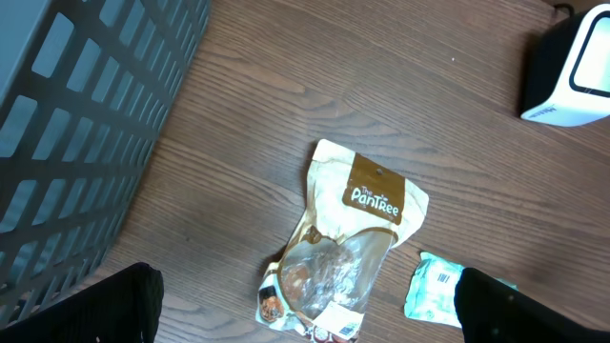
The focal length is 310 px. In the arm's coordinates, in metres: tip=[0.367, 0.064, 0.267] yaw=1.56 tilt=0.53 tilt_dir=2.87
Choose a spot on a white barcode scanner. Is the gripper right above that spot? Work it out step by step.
White barcode scanner: pixel (566, 94)
Where the gripper would land: (270, 212)
Gap right in the picture ≈ 0.335 m
Gap up in the picture ≈ 0.142 m
Picture right, in the arm's axes = (cos(yaw), sin(yaw)) = (cos(1.56), sin(1.56)) = (0.011, 1.000)
Picture up, in the arm's axes = (-sin(yaw), cos(yaw)) = (-1.000, 0.011)
Move = gap right * picture right + gap up * picture up = 0.335 * (0.011, 1.000) + 0.142 * (-1.000, 0.011) = (-0.138, 0.337) m
Goal = tip + move = (0.367, 0.064) + (-0.138, 0.337) = (0.229, 0.401) m
Distance to move = sqrt((-0.138)^2 + 0.337^2) = 0.364 m
Lined up (within 0.02 m)? 0.364 >= 0.02, so no
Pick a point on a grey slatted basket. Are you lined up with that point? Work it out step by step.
Grey slatted basket: pixel (96, 53)
Where the gripper would land: (270, 212)
Gap right in the picture ≈ -0.100 m
Gap up in the picture ≈ 0.098 m
Picture right, in the arm's axes = (cos(yaw), sin(yaw)) = (cos(1.56), sin(1.56)) = (0.011, 1.000)
Picture up, in the arm's axes = (-sin(yaw), cos(yaw)) = (-1.000, 0.011)
Move = gap right * picture right + gap up * picture up = -0.100 * (0.011, 1.000) + 0.098 * (-1.000, 0.011) = (-0.099, -0.099) m
Goal = tip + move = (0.367, 0.064) + (-0.099, -0.099) = (0.268, -0.035) m
Distance to move = sqrt((-0.099)^2 + (-0.099)^2) = 0.140 m
Lined up (within 0.02 m)? 0.140 >= 0.02, so no
